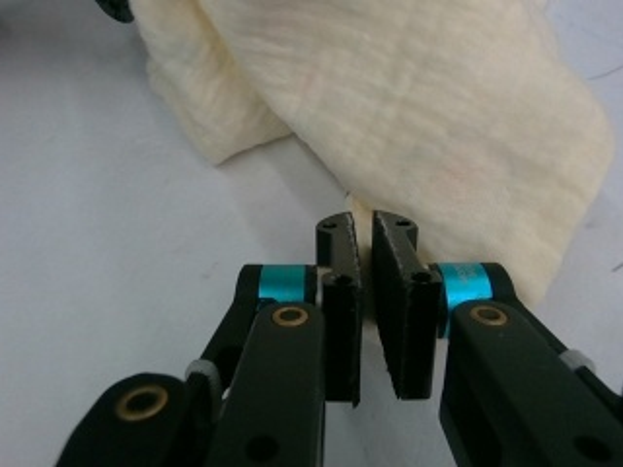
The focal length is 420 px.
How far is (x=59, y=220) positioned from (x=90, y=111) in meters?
0.057

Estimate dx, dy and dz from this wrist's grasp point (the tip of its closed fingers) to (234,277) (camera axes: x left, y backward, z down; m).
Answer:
(0.035, -0.021, 0.007)

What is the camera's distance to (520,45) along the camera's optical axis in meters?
0.113

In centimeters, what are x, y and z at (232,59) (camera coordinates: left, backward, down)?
(2.7, -14.3, -5.9)

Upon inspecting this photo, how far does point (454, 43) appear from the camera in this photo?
0.114 metres

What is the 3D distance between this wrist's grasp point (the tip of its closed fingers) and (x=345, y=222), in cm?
1.7

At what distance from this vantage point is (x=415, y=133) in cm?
11.8

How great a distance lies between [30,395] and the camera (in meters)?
0.123

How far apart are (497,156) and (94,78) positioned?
0.180 metres

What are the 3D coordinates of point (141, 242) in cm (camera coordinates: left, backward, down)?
(5.8, -14.5, 0.3)

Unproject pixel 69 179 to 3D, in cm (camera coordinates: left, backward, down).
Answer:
(9.4, -16.5, -2.1)

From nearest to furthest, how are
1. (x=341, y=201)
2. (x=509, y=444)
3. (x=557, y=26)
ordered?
(x=509, y=444) < (x=341, y=201) < (x=557, y=26)

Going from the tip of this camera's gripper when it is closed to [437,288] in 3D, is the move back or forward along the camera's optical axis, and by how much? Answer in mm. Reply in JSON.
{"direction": "back", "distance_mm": 37}

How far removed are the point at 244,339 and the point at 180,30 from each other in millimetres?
112

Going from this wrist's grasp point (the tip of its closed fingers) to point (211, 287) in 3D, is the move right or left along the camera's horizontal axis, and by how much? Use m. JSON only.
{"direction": "left", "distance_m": 0.042}

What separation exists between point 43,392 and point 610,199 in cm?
18.0

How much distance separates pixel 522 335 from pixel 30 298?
0.481ft

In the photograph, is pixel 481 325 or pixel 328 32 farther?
pixel 328 32

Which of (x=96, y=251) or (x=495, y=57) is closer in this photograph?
(x=495, y=57)

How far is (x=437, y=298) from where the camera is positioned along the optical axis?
76 millimetres

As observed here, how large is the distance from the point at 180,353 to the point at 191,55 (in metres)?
0.097

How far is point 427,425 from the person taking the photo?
0.342 feet

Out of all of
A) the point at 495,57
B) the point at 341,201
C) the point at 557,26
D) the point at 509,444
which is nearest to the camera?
the point at 509,444

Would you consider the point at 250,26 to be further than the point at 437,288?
Yes

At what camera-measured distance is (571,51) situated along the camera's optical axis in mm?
165

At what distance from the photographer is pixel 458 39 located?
0.373 feet

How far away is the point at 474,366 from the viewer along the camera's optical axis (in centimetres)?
6.1
